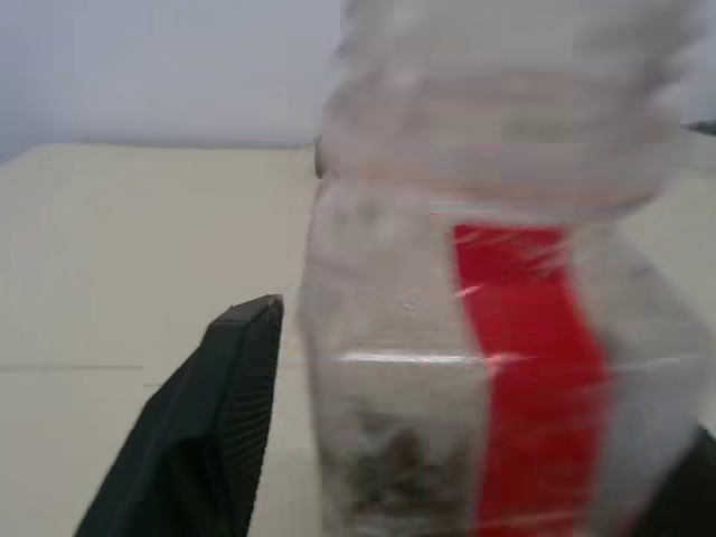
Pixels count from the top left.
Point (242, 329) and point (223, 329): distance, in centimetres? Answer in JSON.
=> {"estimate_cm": 0.4}
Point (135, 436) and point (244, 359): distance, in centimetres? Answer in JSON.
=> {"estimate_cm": 1.8}
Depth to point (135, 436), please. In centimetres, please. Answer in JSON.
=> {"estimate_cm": 6.1}
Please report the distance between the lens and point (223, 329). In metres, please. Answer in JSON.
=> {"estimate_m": 0.077}
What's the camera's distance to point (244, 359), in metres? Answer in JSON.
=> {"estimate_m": 0.070}
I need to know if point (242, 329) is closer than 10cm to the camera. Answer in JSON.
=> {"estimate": true}
